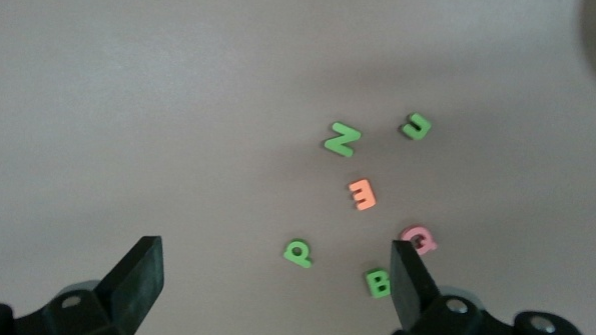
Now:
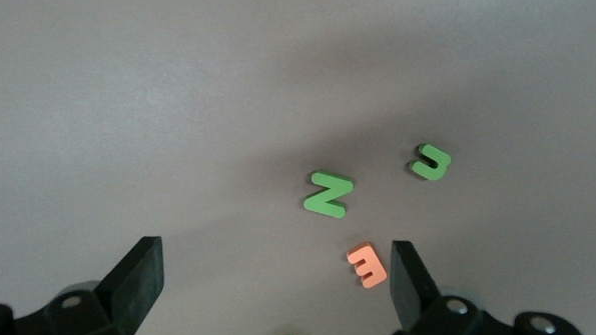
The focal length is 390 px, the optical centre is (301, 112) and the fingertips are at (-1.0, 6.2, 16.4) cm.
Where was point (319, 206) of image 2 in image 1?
[335, 146]
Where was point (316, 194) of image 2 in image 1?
[334, 138]
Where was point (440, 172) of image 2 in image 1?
[422, 134]
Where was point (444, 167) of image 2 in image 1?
[425, 131]
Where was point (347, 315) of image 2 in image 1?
[343, 228]
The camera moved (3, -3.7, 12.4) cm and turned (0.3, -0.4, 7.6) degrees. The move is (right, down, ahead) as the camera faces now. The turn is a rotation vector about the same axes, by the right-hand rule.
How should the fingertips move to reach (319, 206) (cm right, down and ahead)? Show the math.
Match in image 1: (335, 146)
Lens distortion: small
Corrected for the turn = (335, 146) rotated by (-0.3, 0.4, -7.6) degrees = (342, 143)
Disparity in y = 143 - 206 = -63 px
Pixels from centre = 143 - 112 = 31 px
Depth = (focal length · move down - pixels from centre · move ahead) / disparity = (390 · (-3.7) - 31 · 12.4) / (-63) = (-1443 - 384.4) / (-63) = -1827.4 / (-63) = 29.0 cm
Right of the camera = (x - centre x) · depth / focal length = (319 - 301) · 29.0 / 390 = 1.3 cm
Down from the camera = (y - centre y) · depth / focal length = (206 - 112) · 29.0 / 390 = 7.0 cm
Offset = (right, down, depth) - fingertips = (1.3, 7.0, 29.0) - (-1.0, 6.2, 16.4) = (2.3, 0.8, 12.6) cm
Is that point where the fingertips would close? no
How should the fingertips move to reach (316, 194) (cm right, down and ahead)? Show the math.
Match in image 1: (334, 138)
Lens distortion: small
Corrected for the turn = (334, 138) rotated by (-0.3, 0.4, -7.6) degrees = (340, 135)
Disparity in y = 135 - 194 = -59 px
Pixels from centre = 135 - 112 = 23 px
Depth = (focal length · move down - pixels from centre · move ahead) / disparity = (390 · (-3.7) - 23 · 12.4) / (-59) = (-1443 - 285.2) / (-59) = -1728.2 / (-59) = 29.3 cm
Right of the camera = (x - centre x) · depth / focal length = (316 - 301) · 29.3 / 390 = 1.1 cm
Down from the camera = (y - centre y) · depth / focal length = (194 - 112) · 29.3 / 390 = 6.2 cm
Offset = (right, down, depth) - fingertips = (1.1, 6.2, 29.3) - (-1.0, 6.2, 16.4) = (2.1, 0.0, 12.9) cm
Is that point where the fingertips would close? no
